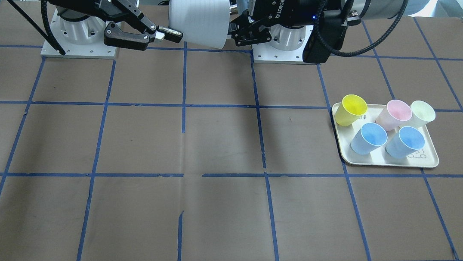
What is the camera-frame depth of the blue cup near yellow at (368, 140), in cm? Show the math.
Opposite edges: (357, 153), (380, 126)
Real size ≈ 9.9 cm
Size in the image = √((380 - 357)² + (153 - 126)²) = 35 px
Focal length ≈ 300 px
Depth = focal length · real size / size in the image = 300 · 9.9 / 35 = 84.9 cm
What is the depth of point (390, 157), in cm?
90.6
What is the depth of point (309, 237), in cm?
78.1
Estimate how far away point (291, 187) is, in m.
0.848
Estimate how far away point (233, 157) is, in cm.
88.7
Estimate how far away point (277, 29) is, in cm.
106.0
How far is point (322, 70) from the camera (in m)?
1.074
